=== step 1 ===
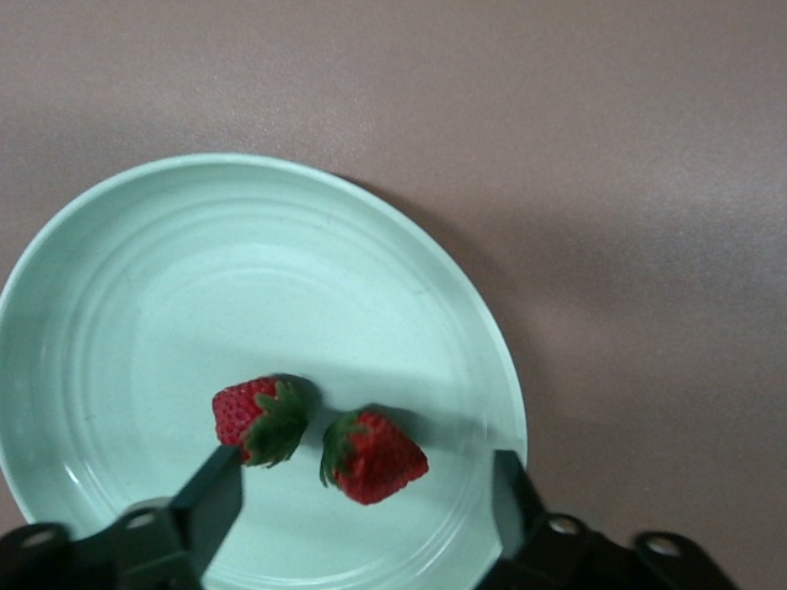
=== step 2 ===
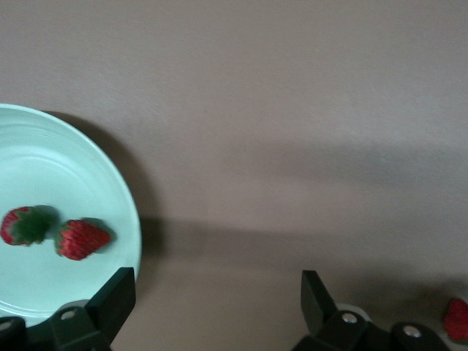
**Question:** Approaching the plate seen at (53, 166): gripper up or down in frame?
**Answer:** up

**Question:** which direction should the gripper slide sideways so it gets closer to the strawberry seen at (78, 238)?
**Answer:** left

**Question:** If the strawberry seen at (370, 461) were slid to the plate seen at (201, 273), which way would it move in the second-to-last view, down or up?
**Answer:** up

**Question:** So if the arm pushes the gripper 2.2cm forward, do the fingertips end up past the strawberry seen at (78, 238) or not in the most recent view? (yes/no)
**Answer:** no

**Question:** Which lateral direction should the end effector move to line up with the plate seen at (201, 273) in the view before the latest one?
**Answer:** left

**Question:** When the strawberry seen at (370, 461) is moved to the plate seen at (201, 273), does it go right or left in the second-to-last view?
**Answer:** left

